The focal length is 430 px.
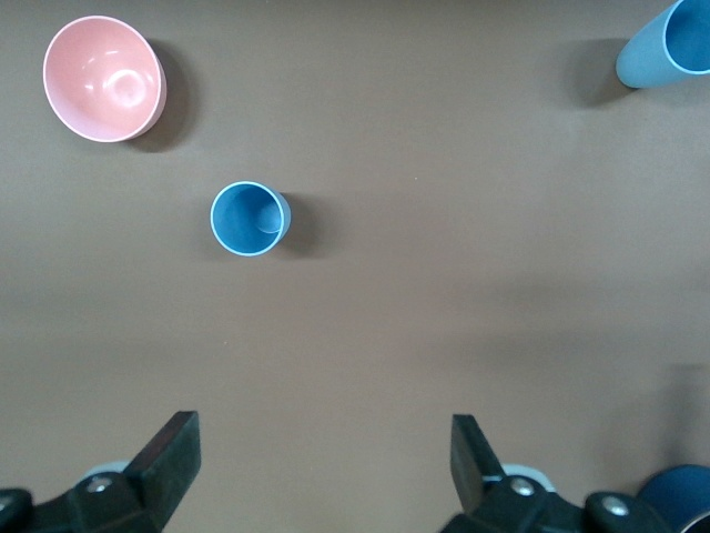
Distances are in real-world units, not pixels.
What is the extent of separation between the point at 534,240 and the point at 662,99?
224mm

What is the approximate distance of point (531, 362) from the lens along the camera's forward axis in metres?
0.578

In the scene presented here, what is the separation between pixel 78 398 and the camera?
0.609 m

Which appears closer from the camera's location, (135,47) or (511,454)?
(135,47)

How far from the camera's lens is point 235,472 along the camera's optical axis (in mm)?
621

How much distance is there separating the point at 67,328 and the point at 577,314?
2.279ft

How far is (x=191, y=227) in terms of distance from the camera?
0.561 meters

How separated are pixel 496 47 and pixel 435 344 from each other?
0.379 m

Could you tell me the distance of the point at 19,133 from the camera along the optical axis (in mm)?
547

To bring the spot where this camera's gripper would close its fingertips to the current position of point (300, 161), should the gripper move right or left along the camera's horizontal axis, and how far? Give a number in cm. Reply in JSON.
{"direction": "left", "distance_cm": 6.2}

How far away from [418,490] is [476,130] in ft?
1.648

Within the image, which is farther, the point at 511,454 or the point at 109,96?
the point at 511,454

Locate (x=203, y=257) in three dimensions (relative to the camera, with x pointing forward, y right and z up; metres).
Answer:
(0.567, -0.204, 0.015)

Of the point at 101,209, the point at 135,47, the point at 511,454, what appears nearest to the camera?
the point at 135,47

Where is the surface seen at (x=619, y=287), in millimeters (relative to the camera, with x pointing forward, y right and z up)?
(556, 342, -25)

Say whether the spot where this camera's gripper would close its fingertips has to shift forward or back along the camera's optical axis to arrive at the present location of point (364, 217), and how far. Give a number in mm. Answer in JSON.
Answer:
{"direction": "forward", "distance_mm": 387}

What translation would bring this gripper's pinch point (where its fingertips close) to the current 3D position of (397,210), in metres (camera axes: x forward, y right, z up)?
(0.385, 0.062, 0.133)

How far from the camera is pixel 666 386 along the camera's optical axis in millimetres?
578

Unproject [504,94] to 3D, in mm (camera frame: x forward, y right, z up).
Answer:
(520, 178, 211)

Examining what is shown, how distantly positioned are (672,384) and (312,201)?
544 mm

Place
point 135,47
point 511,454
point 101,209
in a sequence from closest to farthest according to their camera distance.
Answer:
point 135,47 < point 101,209 < point 511,454

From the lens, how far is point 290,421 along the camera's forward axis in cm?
60.4

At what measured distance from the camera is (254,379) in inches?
23.42

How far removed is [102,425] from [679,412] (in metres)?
0.812

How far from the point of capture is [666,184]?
532 millimetres

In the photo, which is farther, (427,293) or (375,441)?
(375,441)

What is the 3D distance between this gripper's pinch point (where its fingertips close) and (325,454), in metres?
0.495
